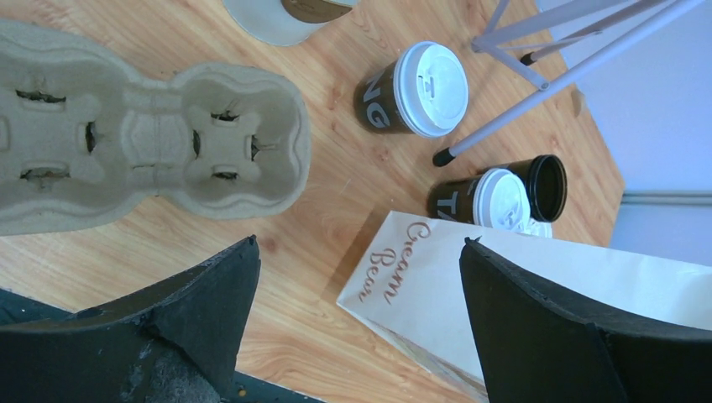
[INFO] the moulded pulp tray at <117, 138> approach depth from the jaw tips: 8 cm
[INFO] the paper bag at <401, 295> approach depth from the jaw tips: 6 cm
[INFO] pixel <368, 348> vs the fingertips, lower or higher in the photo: lower
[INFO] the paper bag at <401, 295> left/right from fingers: 4 cm right
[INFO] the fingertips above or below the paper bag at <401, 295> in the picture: above
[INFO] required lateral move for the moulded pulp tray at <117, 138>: left
